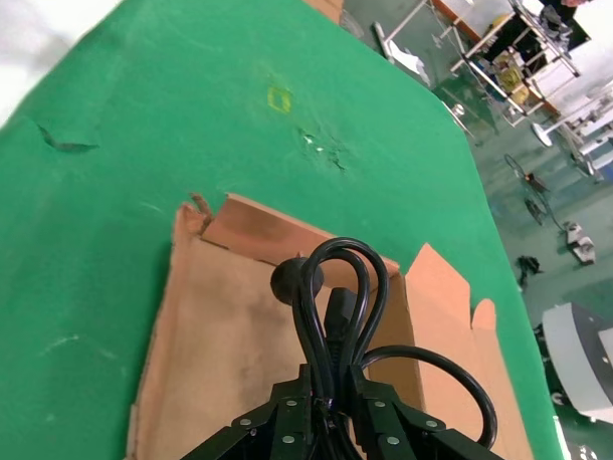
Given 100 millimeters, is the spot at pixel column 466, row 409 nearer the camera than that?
no
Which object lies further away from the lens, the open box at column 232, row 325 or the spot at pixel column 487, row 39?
the spot at pixel column 487, row 39
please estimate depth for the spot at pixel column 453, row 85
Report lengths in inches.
approx. 147.9 inches
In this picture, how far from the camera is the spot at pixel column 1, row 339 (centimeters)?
approx. 20.8 centimeters
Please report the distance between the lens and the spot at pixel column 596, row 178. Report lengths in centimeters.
approx. 511.4 centimeters
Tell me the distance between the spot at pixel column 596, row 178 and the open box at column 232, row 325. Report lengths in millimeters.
approx. 6205 millimeters
